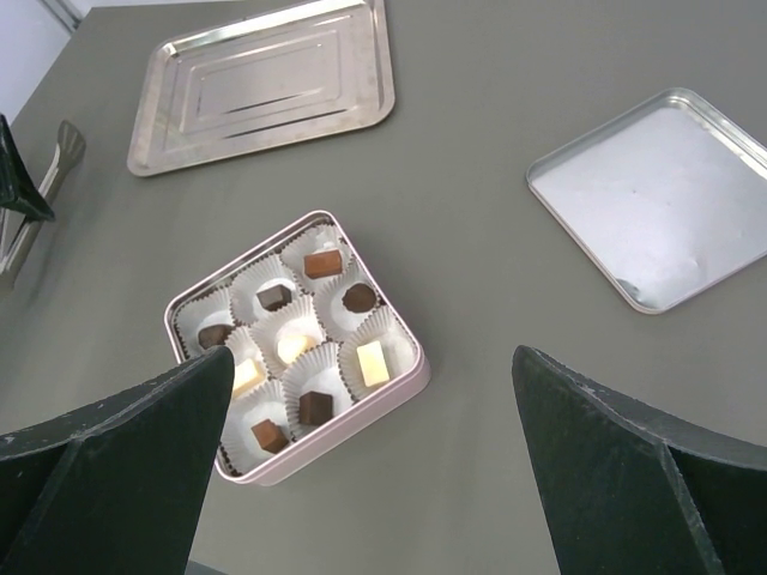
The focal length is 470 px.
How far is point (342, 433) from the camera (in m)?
0.38
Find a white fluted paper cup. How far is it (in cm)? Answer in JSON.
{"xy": [315, 371], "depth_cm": 41.1}
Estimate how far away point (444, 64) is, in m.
0.56
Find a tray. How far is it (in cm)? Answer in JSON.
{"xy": [659, 192], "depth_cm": 43.0}
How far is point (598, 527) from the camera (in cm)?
9.1
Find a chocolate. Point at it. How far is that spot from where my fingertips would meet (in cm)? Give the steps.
Where the fingertips would meet: at (371, 355), depth ≈ 14.9 cm
Chocolate: at (315, 406), depth ≈ 38.9 cm
Forward = object depth − fingertip depth = 38.9 − 14.9 = 24.0 cm
Right of the fingertips ≈ -5.2 cm
Down from the fingertips ≈ 7.5 cm
Straight-line distance = √(forward² + right² + down²) = √(24.0² + (-5.2)² + 7.5²) = 25.7 cm
